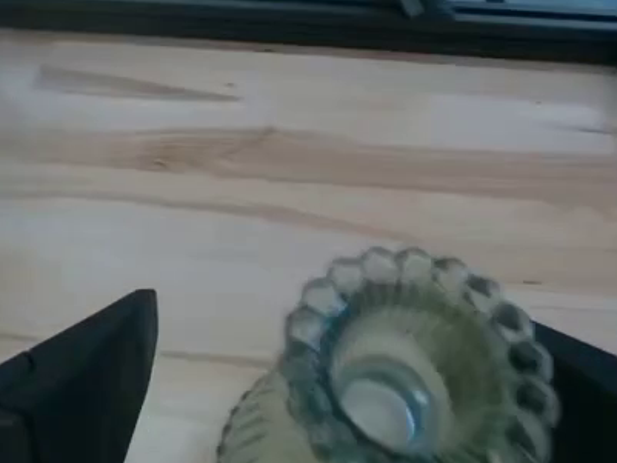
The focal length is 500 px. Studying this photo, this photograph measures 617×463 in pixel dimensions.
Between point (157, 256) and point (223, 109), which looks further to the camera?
point (223, 109)

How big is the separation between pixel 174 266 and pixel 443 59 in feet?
0.591

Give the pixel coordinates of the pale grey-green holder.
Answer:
(405, 379)

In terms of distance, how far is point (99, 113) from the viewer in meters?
0.229

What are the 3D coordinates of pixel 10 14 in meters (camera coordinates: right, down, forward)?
(-0.162, -0.118, 0.256)

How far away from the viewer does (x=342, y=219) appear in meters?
0.204

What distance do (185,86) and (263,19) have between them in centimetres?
5.5

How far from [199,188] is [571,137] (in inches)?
6.75

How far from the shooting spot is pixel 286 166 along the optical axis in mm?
219

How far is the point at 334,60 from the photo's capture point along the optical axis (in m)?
0.262

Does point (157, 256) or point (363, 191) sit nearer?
point (157, 256)

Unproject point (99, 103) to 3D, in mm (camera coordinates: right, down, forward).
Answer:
(-101, -61, 232)

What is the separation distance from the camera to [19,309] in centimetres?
16.9

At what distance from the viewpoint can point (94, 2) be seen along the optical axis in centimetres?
25.1

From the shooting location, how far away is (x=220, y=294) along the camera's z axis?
18.0 cm

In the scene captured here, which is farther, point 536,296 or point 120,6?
point 120,6

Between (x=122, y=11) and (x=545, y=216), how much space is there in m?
0.226

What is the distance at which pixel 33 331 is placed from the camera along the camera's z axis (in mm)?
165
